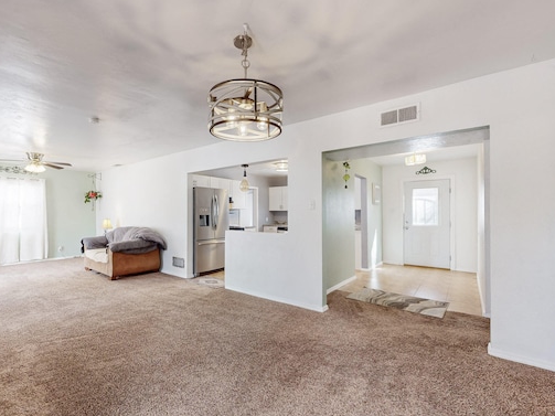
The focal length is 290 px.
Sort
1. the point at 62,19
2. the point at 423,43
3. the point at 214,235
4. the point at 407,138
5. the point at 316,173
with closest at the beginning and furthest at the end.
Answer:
the point at 62,19
the point at 423,43
the point at 407,138
the point at 316,173
the point at 214,235

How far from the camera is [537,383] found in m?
2.31

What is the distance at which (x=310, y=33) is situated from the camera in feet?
6.57

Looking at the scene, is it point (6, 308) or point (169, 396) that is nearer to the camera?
point (169, 396)

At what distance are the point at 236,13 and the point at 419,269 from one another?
648cm

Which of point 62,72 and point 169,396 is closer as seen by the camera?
point 169,396

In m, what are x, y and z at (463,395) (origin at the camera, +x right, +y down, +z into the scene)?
(1.29, 1.32, 2.12)

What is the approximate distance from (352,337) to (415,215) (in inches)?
192

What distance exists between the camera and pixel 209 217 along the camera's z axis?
19.0 ft

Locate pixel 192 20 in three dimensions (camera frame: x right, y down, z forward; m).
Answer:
(-0.55, -1.19, 1.79)

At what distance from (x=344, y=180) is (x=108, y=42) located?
12.7 ft

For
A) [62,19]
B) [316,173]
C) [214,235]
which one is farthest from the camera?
[214,235]

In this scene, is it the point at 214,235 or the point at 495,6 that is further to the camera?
the point at 214,235

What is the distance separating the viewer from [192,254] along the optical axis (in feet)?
18.2

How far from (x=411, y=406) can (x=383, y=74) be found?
2.61 meters

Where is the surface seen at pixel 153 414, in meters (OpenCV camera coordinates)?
(-0.81, 1.33, 1.76)

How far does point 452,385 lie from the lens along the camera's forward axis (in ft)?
7.33

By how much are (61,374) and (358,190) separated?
5.79m

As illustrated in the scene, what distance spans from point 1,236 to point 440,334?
350 inches

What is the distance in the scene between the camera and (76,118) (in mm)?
3509

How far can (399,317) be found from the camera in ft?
11.9

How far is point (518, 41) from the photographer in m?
2.26

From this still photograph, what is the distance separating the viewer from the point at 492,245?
2730 mm
